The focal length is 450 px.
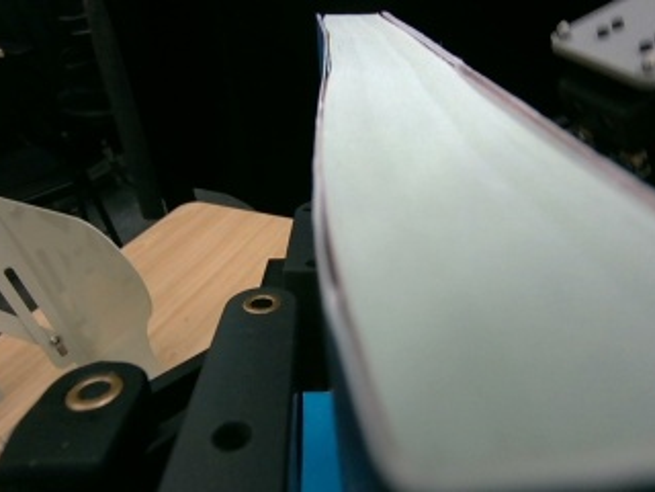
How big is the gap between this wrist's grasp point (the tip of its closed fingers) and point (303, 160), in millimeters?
1224

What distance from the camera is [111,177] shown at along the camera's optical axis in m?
2.072

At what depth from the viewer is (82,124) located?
1.717 meters

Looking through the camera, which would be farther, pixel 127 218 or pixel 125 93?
pixel 127 218

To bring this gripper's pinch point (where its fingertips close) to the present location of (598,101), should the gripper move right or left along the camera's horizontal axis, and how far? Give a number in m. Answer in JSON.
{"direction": "right", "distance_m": 0.109}

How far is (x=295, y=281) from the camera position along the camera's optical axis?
0.286 feet

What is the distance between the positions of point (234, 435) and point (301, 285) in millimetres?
36

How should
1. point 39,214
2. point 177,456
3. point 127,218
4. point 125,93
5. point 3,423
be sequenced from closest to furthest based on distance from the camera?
1. point 177,456
2. point 39,214
3. point 3,423
4. point 125,93
5. point 127,218

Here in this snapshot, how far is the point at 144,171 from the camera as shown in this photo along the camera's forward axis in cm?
142.5

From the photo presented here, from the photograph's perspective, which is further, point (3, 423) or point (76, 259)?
point (3, 423)

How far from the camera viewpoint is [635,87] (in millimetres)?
182

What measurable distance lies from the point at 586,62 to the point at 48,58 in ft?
6.397

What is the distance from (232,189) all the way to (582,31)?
1.408 m

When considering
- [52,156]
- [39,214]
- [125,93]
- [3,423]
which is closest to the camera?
[39,214]

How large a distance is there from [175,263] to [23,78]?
1.096 m

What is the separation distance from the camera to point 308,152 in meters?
1.282

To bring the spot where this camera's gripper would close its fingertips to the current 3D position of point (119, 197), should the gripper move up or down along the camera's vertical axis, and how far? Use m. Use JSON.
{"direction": "up", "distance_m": 0.213}

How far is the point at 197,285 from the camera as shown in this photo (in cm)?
47.5

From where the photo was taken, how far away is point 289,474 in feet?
0.163

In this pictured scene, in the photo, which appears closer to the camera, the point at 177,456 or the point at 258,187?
the point at 177,456

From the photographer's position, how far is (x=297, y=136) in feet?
4.181

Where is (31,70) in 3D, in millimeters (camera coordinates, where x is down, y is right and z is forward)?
(-485, -817, 1254)

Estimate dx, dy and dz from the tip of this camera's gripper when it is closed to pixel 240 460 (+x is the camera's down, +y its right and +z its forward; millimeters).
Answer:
(22, -24, -61)

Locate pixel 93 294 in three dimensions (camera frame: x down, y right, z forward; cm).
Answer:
(3.2, -15.7, 30.3)

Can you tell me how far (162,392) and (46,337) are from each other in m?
0.352

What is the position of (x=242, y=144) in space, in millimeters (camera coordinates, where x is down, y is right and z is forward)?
(-316, -263, 1399)

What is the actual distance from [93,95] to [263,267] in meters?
1.582
